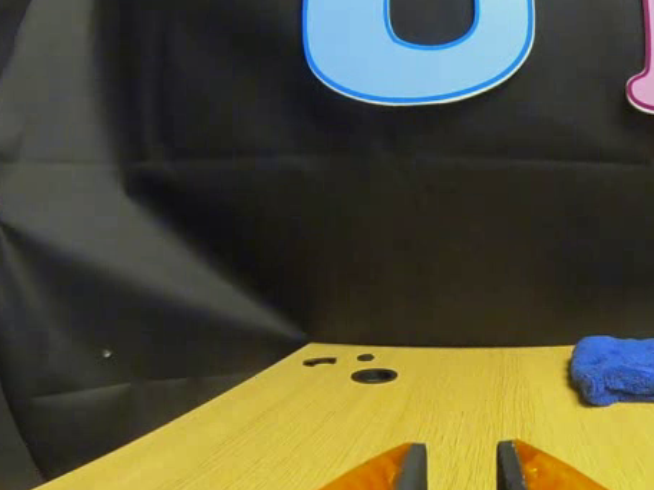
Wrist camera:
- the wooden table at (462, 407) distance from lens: 0.40 m
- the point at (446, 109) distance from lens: 0.51 m
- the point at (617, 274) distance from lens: 0.50 m
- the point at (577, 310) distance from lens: 0.53 m
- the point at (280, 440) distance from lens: 0.35 m
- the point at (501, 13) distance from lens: 0.45 m
